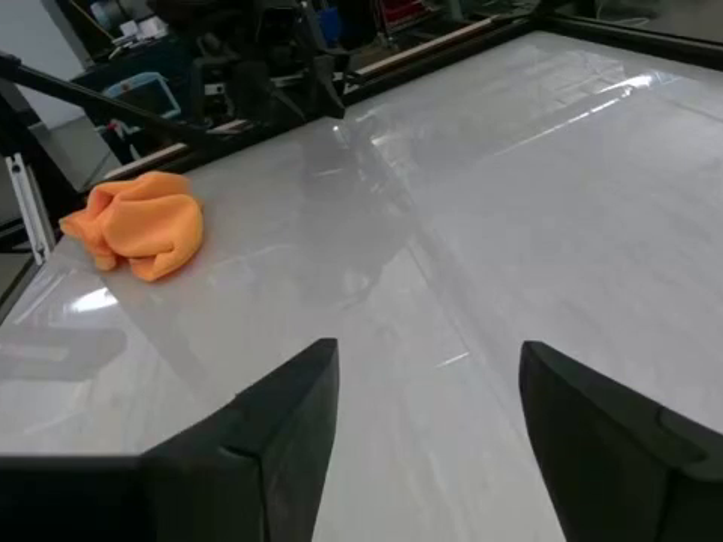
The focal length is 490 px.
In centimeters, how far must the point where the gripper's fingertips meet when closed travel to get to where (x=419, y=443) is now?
14.9

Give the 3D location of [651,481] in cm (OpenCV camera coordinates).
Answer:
(3.7, 2.7, 6.0)

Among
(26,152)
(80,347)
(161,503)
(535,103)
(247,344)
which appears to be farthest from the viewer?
(26,152)

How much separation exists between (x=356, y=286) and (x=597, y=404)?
0.292 m

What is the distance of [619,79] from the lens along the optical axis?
48.5 cm

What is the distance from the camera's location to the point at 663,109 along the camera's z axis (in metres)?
0.411

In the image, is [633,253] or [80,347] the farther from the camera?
[80,347]

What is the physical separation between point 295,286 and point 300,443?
1.040 feet

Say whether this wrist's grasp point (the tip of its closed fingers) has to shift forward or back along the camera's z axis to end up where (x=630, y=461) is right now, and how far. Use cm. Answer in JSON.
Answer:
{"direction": "back", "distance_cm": 4.4}

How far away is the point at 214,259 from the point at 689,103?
17.62 inches

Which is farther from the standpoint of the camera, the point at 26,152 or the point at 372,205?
the point at 26,152

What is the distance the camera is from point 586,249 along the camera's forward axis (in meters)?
0.308

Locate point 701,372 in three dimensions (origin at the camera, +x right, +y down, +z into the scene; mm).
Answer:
(159, 48, 217)

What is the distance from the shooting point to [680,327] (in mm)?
240

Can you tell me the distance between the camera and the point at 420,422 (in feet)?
0.820

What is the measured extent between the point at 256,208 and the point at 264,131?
0.726 ft

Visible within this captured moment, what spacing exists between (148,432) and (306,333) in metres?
0.116

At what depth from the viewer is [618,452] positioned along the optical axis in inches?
2.64

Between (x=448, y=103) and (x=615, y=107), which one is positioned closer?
(x=615, y=107)

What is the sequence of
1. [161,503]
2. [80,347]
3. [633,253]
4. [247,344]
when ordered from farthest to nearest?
1. [80,347]
2. [247,344]
3. [633,253]
4. [161,503]

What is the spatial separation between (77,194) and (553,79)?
655 millimetres

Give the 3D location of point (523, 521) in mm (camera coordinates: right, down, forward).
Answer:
(67, 103, 195)

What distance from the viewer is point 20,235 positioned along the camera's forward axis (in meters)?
0.706

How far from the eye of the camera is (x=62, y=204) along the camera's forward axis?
69.4 cm

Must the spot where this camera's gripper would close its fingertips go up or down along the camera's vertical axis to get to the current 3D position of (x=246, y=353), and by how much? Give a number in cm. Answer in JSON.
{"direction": "down", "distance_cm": 3.8}

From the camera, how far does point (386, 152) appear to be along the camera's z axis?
0.535 meters

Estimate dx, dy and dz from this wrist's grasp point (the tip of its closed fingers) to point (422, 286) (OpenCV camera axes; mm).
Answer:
(26, -8, 228)
